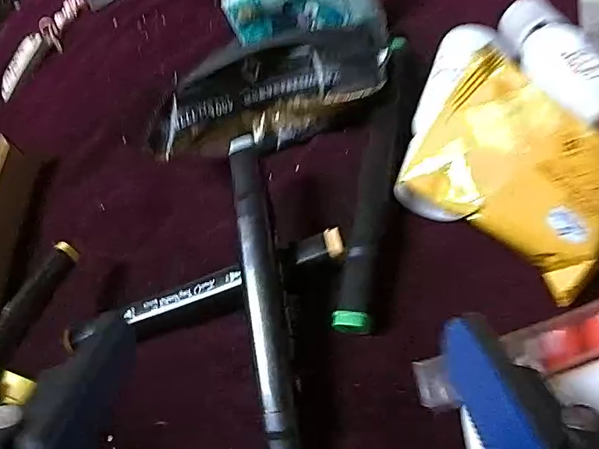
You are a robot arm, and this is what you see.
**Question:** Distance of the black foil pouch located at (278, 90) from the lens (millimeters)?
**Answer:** approximately 219 millimeters

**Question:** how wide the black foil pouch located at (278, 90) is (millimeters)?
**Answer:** approximately 51 millimeters

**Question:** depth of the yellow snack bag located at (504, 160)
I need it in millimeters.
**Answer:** approximately 141 millimeters

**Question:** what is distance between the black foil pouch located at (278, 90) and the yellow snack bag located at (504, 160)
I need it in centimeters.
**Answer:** approximately 11.3 centimeters

